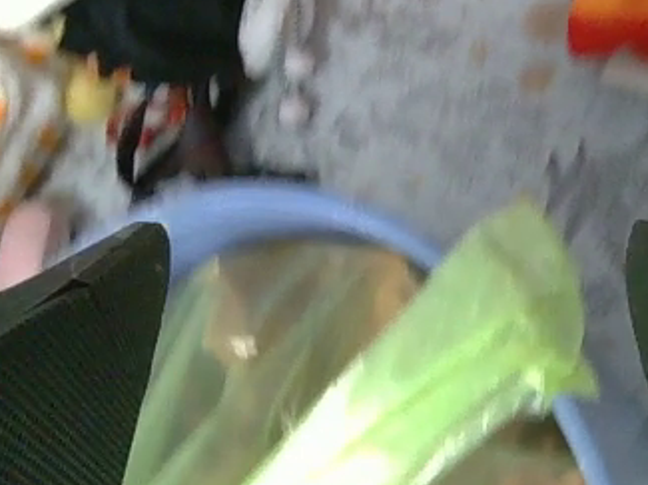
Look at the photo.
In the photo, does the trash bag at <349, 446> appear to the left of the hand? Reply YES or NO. YES
